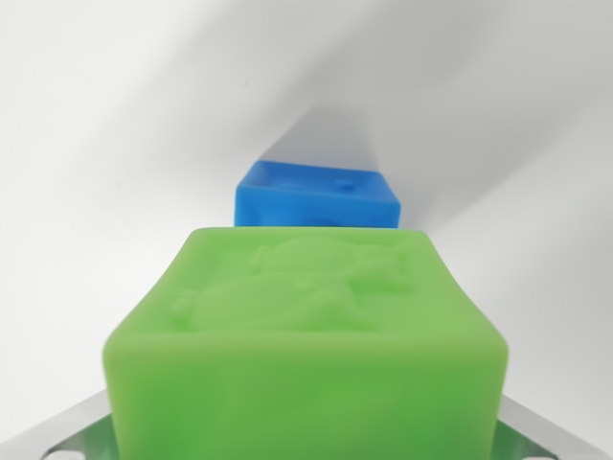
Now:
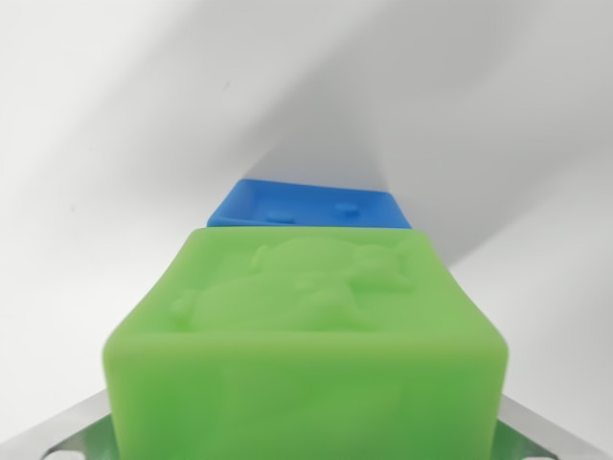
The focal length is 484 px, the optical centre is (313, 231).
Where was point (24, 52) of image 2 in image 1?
[84, 55]
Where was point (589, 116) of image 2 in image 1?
[541, 109]
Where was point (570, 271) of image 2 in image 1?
[529, 238]
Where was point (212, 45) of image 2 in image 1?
[236, 51]
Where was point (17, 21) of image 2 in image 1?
[79, 30]
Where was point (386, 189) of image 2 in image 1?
[377, 169]
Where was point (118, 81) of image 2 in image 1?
[159, 80]
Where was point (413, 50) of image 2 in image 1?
[398, 55]
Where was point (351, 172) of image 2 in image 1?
[348, 155]
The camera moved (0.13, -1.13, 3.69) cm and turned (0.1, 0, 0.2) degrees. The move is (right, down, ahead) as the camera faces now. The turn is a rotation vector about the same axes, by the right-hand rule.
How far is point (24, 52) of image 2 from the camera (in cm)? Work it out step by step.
Same point in image 1: (84, 55)
Lens distortion: small
With the camera's turn undone = (84, 55) rotated by (-0.1, 0, -0.2) degrees = (84, 57)
Disparity in x = 84 − 24 = 60 px
Pixels from centre = 84 − 313 = -229 px
Depth = (focal length × move right − pixels from centre × move ahead) / disparity = (484 × 0.13 − (-229) × 3.69) / 60 = (62.92 − (-845.01)) / 60 = 907.93 / 60 = 15.1 cm
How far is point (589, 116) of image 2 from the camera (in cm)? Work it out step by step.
Same point in image 1: (541, 109)
Lens distortion: small
With the camera's turn undone = (541, 109) rotated by (-0.1, 0, -0.2) degrees = (540, 109)
Disparity in x = 540 − 589 = -49 px
Pixels from centre = 540 − 313 = 227 px
Depth = (focal length × move right − pixels from centre × move ahead) / disparity = (484 × 0.13 − 227 × 3.69) / (-49) = (62.92 − 837.63) / (-49) = -774.71 / (-49) = 15.8 cm
